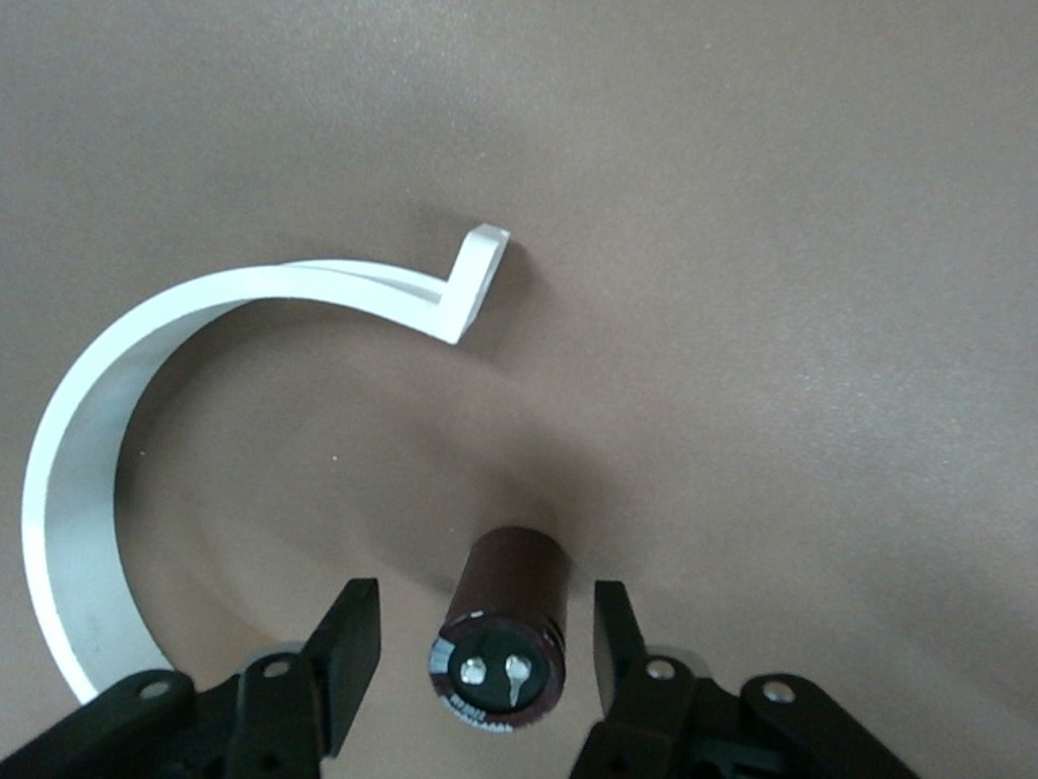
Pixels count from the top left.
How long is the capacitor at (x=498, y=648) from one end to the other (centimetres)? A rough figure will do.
5 cm
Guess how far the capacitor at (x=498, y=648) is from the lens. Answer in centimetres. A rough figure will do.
13 cm
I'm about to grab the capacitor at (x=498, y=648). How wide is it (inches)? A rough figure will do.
1 in
